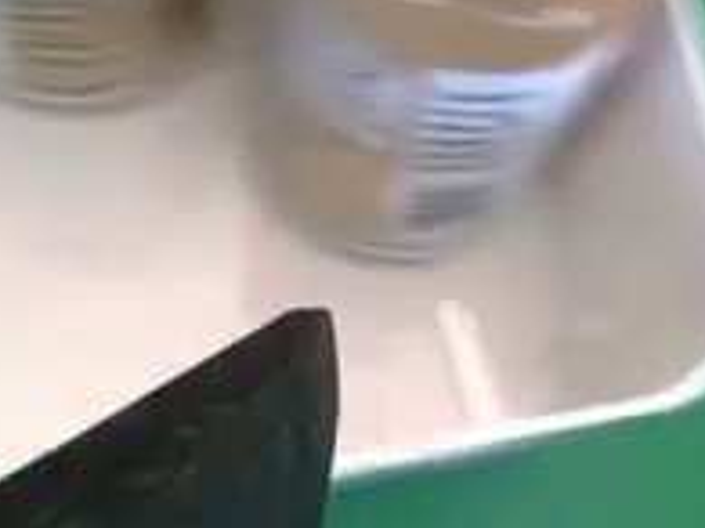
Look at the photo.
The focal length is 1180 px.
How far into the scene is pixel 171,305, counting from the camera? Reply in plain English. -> The z-distance from the camera to pixel 171,305 is 24.3 cm.
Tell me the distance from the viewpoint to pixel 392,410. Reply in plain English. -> Pixel 392,410 appears at a camera distance of 24.0 cm.
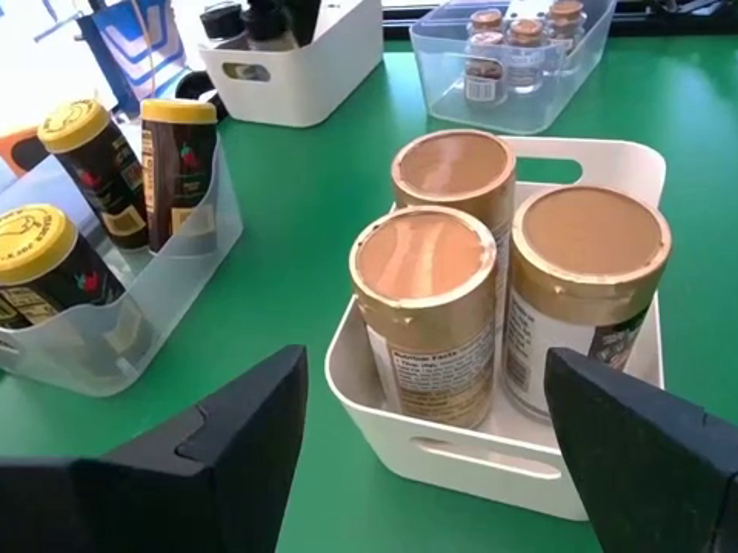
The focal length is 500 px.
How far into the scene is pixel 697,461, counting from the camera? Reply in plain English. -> The z-distance from the camera to pixel 697,461 is 6.1 cm.
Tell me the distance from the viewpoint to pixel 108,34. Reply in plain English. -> Pixel 108,34 appears at a camera distance of 244.3 cm.
